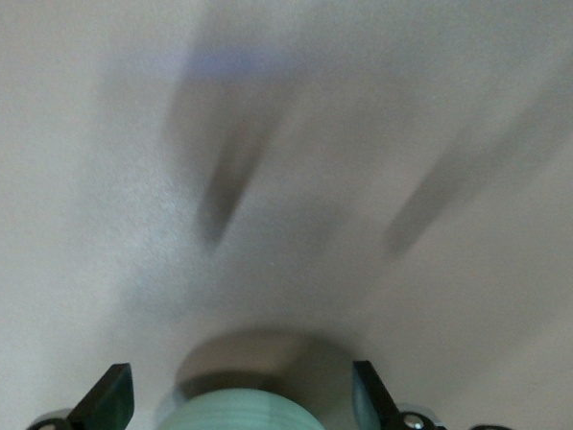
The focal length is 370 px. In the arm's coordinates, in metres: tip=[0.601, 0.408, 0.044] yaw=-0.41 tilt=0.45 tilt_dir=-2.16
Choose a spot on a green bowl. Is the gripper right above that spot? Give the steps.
Green bowl: at (232, 424)
Going straight down, the gripper lands at: (254, 298)
Error right in the image ≈ -0.008 m
Error up in the image ≈ -0.050 m
Image right, in the arm's axes = (cos(yaw), sin(yaw)) = (cos(-0.41), sin(-0.41)) = (0.917, -0.399)
Image up, in the arm's axes = (-sin(yaw), cos(yaw)) = (0.399, 0.917)
Move = error right * image right + error up * image up = -0.008 * (0.917, -0.399) + (-0.050) * (0.399, 0.917) = (-0.027, -0.043) m
New position = tip + move = (0.601, 0.408) + (-0.027, -0.043) = (0.574, 0.365) m
Distance to move = sqrt((-0.027)^2 + (-0.043)^2) = 0.051 m
Lined up (within 0.02 m)? 0.051 >= 0.02, so no
